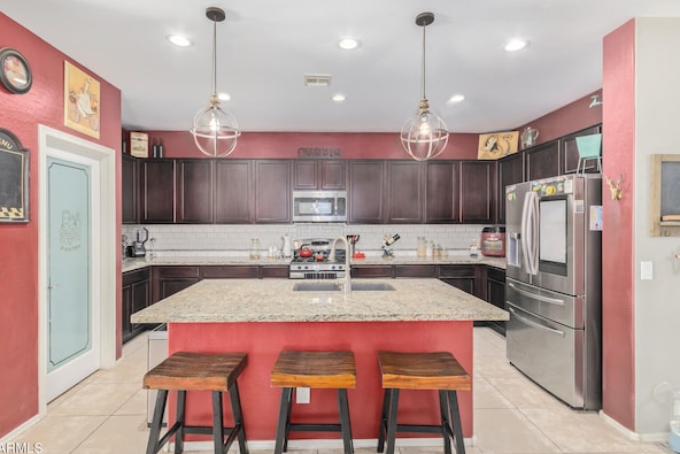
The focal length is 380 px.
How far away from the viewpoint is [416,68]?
3.18 meters

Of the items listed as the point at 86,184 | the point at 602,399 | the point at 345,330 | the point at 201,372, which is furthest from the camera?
the point at 86,184

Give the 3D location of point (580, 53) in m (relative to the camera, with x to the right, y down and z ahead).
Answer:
(1.84, -1.33, 2.94)

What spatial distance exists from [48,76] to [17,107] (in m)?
0.44

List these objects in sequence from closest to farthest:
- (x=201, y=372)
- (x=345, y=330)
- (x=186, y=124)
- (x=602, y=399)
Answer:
1. (x=201, y=372)
2. (x=345, y=330)
3. (x=602, y=399)
4. (x=186, y=124)

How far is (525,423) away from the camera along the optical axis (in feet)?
8.67

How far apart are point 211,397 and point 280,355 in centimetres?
43

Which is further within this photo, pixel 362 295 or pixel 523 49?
pixel 523 49

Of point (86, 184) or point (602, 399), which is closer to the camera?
point (602, 399)

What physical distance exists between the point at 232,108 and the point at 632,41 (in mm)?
3545

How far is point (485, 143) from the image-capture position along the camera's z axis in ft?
17.5

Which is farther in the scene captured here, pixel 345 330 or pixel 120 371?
pixel 120 371

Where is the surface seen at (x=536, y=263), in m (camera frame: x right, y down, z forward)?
(1.63, 0.31, 3.18)

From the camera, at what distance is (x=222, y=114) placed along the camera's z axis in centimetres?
243

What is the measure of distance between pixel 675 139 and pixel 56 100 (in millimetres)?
4277

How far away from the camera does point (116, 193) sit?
11.8 feet

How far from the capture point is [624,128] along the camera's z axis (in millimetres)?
2505

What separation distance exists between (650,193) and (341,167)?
11.2 feet

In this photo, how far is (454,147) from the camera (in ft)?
17.9

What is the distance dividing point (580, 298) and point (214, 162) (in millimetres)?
4347

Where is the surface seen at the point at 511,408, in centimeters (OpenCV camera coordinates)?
(127, 135, 285)

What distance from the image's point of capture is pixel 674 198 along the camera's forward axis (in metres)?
2.44

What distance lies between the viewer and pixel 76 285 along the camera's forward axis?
327 cm
